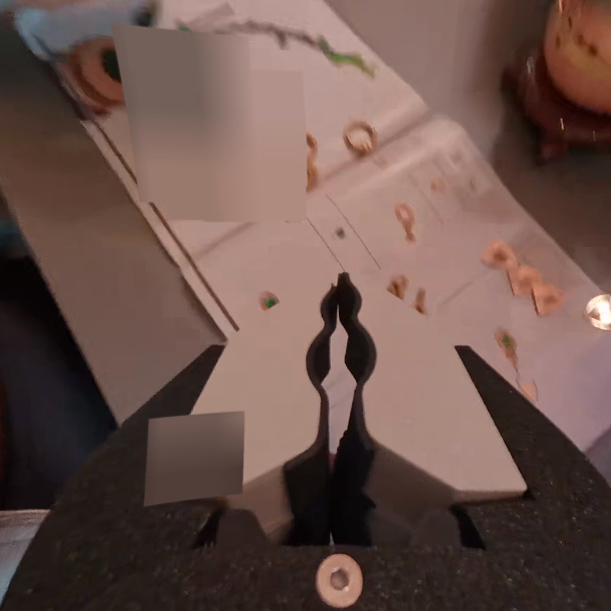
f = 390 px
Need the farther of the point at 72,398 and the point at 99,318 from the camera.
point at 72,398
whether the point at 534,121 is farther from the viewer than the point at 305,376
Yes
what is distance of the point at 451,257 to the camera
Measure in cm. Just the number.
21.0
